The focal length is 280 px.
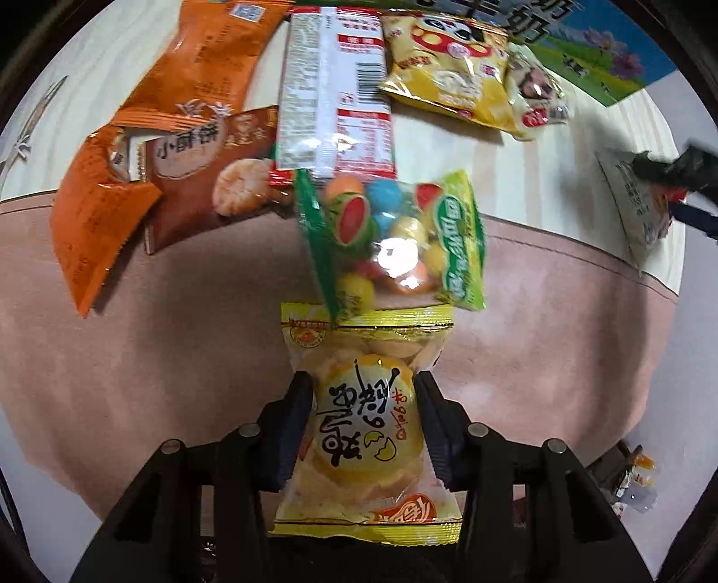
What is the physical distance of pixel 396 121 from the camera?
0.12 meters

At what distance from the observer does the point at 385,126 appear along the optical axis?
0.11m

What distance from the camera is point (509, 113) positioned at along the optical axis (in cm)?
11.6

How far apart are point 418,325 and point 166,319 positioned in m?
0.12

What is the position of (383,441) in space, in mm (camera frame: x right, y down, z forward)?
(8, 52, 95)

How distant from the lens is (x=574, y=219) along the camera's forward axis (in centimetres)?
12.9

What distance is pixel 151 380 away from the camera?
0.393ft

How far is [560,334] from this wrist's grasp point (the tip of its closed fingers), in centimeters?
12.8

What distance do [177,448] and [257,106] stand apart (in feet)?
0.48

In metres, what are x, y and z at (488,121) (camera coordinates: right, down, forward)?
(0.068, -0.098, 0.115)

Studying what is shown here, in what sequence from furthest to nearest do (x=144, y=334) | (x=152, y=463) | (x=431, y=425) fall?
(x=144, y=334)
(x=431, y=425)
(x=152, y=463)

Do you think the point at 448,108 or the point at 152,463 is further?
the point at 448,108

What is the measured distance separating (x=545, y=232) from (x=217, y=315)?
18.0 cm

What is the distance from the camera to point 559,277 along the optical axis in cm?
13.6

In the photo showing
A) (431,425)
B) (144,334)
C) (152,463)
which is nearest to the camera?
(152,463)

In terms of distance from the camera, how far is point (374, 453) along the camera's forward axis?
9.3 centimetres

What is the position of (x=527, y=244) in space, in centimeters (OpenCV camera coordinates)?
(9.0, -3.2, 12.9)

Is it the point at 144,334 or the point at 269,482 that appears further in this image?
the point at 144,334

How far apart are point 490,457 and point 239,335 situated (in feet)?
0.38

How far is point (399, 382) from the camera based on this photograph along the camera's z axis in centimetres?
10.4

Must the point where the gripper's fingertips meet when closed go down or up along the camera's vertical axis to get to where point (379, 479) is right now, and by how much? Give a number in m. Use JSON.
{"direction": "down", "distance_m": 0.033}

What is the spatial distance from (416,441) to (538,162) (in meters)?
0.16

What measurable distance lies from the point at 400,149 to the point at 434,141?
0.064 ft

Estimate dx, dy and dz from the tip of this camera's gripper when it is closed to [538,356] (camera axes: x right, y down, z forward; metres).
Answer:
(0.108, -0.002, 0.012)

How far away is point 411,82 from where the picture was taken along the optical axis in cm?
10.8

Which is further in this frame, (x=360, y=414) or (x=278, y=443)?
(x=360, y=414)

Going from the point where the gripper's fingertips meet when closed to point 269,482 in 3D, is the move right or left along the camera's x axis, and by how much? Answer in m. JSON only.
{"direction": "left", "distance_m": 0.025}
